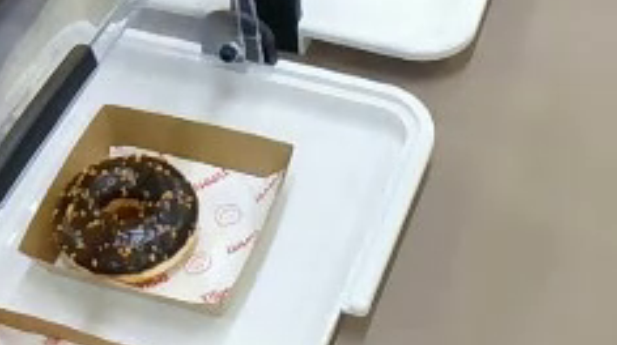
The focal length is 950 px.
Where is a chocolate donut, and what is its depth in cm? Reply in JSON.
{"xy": [126, 215], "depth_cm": 59.4}
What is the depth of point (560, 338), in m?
0.571
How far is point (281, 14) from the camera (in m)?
0.676
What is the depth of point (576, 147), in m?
0.659
